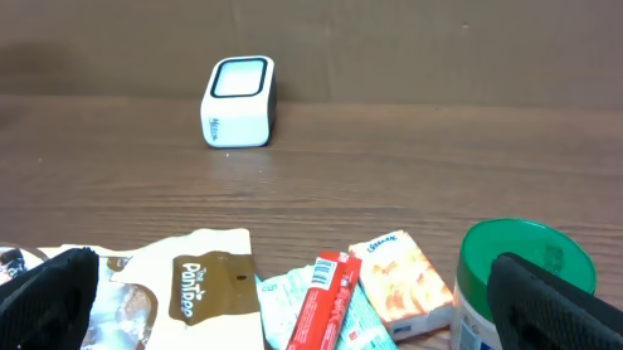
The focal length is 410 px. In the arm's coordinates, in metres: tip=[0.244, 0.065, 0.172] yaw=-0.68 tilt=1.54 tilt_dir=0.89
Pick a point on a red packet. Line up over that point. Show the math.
Red packet: pixel (336, 273)
Where the gripper would land: below the image
Error right in the image ≈ 0.014 m
Error up in the image ≈ 0.144 m
Image right, in the arm's axes = (cos(yaw), sin(yaw)) = (cos(-0.68), sin(-0.68)) = (0.778, -0.629)
Image up, in the arm's axes = (-sin(yaw), cos(yaw)) = (0.629, 0.778)
Move = error right × image right + error up × image up = 0.014 × (0.778, -0.629) + 0.144 × (0.629, 0.778) = (0.101, 0.103) m
Goal = tip + move = (0.244, 0.065) + (0.101, 0.103) = (0.345, 0.168) m
Length of the move = √(0.101² + 0.103²) = 0.144 m
Lined up to begin with (within 0.02 m)? 0.144 ≥ 0.02, so no
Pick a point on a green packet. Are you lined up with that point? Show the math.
Green packet: pixel (280, 291)
Where the gripper would land: below the image
Error right in the image ≈ -0.028 m
Error up in the image ≈ 0.141 m
Image right, in the arm's axes = (cos(yaw), sin(yaw)) = (cos(-0.68), sin(-0.68)) = (0.778, -0.629)
Image up, in the arm's axes = (-sin(yaw), cos(yaw)) = (0.629, 0.778)
Move = error right × image right + error up × image up = -0.028 × (0.778, -0.629) + 0.141 × (0.629, 0.778) = (0.067, 0.127) m
Goal = tip + move = (0.244, 0.065) + (0.067, 0.127) = (0.311, 0.192) m
Length of the move = √(0.067² + 0.127²) = 0.144 m
Lined up (within 0.02 m)? 0.144 ≥ 0.02, so no
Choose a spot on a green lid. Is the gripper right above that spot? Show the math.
Green lid: pixel (522, 237)
Where the gripper would land: below the image
Error right in the image ≈ 0.120 m
Error up in the image ≈ 0.110 m
Image right, in the arm's axes = (cos(yaw), sin(yaw)) = (cos(-0.68), sin(-0.68)) = (0.778, -0.629)
Image up, in the arm's axes = (-sin(yaw), cos(yaw)) = (0.629, 0.778)
Move = error right × image right + error up × image up = 0.120 × (0.778, -0.629) + 0.110 × (0.629, 0.778) = (0.163, 0.010) m
Goal = tip + move = (0.244, 0.065) + (0.163, 0.010) = (0.407, 0.075) m
Length of the move = √(0.163² + 0.010²) = 0.163 m
Lined up (within 0.02 m)? 0.163 ≥ 0.02, so no
